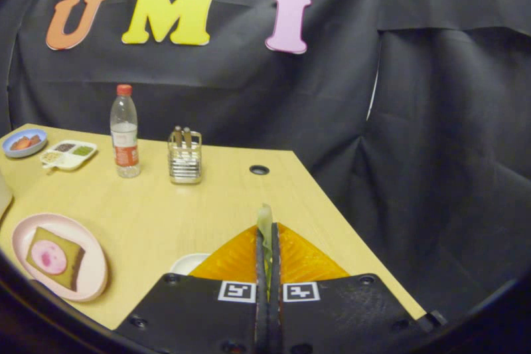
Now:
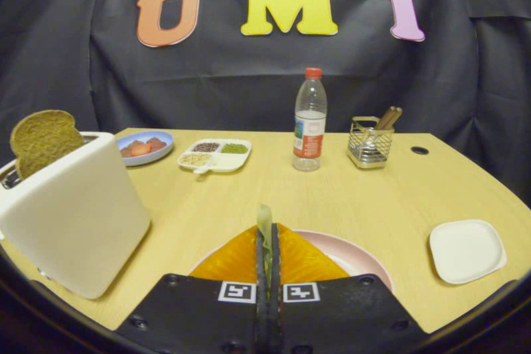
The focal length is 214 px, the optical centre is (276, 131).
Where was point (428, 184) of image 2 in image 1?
[233, 208]
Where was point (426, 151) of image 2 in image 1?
[266, 171]
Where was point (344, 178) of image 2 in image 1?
[152, 188]
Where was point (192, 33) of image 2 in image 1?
[84, 39]
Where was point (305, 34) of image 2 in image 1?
[177, 44]
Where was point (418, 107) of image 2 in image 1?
[293, 122]
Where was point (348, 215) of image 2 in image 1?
[124, 222]
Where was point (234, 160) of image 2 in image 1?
[75, 161]
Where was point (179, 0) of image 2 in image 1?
[84, 6]
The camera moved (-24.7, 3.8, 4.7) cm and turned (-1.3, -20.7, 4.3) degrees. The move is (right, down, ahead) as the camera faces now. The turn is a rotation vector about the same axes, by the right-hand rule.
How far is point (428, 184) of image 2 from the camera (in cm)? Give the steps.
In image 1: (233, 208)
Lens distortion: too large to triangulate
Depth ≈ 35.3 cm
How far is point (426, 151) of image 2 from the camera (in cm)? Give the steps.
In image 1: (266, 171)
Lens distortion: too large to triangulate
Depth ≈ 51.9 cm
